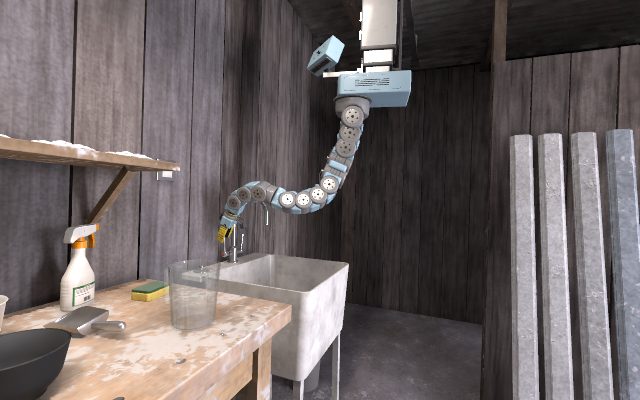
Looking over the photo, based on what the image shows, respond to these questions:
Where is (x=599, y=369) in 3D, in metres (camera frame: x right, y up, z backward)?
(1.229, -0.745, -1.282)

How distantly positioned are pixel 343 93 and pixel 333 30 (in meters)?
1.533

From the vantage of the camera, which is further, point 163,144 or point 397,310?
point 397,310

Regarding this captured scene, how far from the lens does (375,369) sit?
2069 mm

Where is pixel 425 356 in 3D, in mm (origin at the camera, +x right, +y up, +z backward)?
(819, -1215, -2264)

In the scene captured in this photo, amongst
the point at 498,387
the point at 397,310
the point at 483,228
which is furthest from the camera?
the point at 397,310

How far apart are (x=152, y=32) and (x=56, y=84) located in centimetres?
42.4

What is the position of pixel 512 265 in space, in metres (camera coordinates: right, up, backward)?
(0.982, -0.334, -1.487)

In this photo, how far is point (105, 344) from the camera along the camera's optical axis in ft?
1.996

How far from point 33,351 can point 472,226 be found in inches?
124.40

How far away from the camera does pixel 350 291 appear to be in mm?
3380

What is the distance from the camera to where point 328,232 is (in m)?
3.036

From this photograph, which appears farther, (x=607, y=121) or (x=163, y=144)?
(x=607, y=121)

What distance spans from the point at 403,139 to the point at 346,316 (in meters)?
1.970

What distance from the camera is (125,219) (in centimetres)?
102.8

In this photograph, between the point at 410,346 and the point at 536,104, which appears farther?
the point at 410,346

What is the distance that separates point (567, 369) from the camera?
1.319m

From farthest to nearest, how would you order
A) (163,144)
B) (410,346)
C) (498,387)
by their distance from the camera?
1. (410,346)
2. (498,387)
3. (163,144)

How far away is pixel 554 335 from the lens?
1358 mm

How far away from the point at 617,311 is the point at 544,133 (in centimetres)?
90.6

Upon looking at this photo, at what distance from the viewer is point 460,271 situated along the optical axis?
2.967 m

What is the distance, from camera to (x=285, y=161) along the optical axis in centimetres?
211.8

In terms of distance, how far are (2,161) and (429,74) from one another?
330.0 centimetres
